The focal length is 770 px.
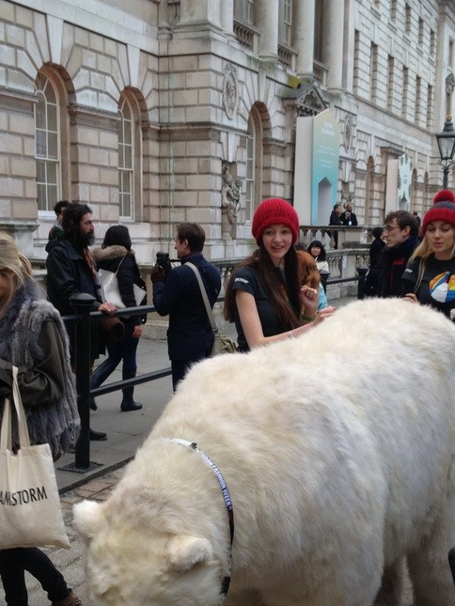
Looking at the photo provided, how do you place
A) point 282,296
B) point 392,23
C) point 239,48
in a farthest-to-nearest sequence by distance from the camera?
point 392,23 → point 239,48 → point 282,296

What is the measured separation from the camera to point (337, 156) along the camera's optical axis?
31914 millimetres

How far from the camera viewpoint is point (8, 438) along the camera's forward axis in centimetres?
349

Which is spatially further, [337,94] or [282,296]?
[337,94]

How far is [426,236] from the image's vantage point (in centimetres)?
543

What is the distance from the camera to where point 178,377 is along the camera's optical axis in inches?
282

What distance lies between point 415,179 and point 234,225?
95.9 ft

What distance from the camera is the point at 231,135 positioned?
23135 millimetres

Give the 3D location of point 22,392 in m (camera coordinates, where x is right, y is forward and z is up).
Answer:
(-0.95, 3.54, -0.41)

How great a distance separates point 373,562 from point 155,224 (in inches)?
761

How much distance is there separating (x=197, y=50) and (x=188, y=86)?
97 centimetres

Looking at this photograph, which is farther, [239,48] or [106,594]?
[239,48]

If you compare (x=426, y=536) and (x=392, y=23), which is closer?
(x=426, y=536)

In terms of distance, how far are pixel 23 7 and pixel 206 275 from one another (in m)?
11.7

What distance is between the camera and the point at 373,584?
2849mm

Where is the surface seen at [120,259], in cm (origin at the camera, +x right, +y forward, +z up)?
(-126, 916, 51)

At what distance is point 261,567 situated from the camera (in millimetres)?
2548

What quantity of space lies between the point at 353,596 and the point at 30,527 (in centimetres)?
147

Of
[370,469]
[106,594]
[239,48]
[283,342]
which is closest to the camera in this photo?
[106,594]

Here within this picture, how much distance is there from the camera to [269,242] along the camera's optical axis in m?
4.72

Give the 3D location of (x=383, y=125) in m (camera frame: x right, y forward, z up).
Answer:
(8.13, 41.15, 9.23)

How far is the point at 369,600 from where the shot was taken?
2.85 meters

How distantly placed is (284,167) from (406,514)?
2595 cm
